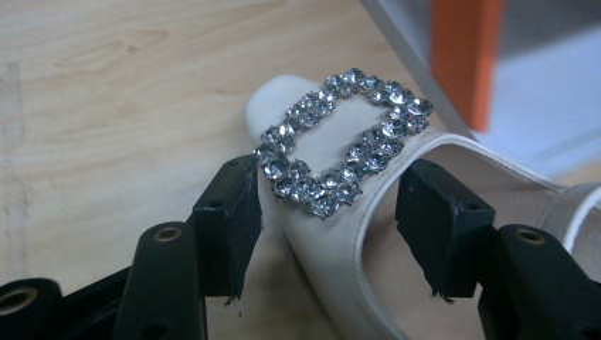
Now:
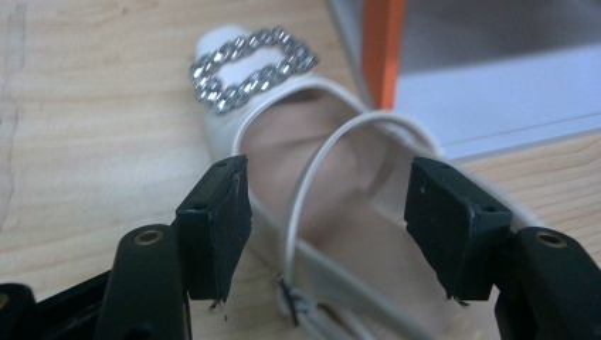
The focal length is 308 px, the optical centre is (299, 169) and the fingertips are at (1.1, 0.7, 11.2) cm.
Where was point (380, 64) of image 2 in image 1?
[469, 66]
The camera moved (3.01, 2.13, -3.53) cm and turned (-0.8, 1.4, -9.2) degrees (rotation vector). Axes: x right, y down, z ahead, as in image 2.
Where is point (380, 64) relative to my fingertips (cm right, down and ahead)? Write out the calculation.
Match in image 1: (469, 66)
Lens distortion: small
Without the rotation = (469, 66) rotated by (0.8, -1.4, 9.2) degrees = (474, 90)
Shift in x = 474 − 380 = 94 px
Pixels from centre = 474 − 299 = 175 px
Depth = (focal length × move right − pixels from centre × move ahead) / shift = (308 × 3.01 − 175 × (-3.53)) / 94 = (927.08 − (-617.75)) / 94 = 1544.83 / 94 = 16.4 cm
Right of the camera = (x − centre x) × depth / focal length = (380 − 299) × 16.4 / 308 = 4.3 cm
Down from the camera = (y − centre y) × depth / focal length = (64 − 169) × 16.4 / 308 = -5.6 cm
Offset = (right, down, depth) − fingertips = (4.3, -5.6, 16.4) − (1.1, 0.7, 11.2) = (3.2, -6.3, 5.2) cm
Between the fingers? no
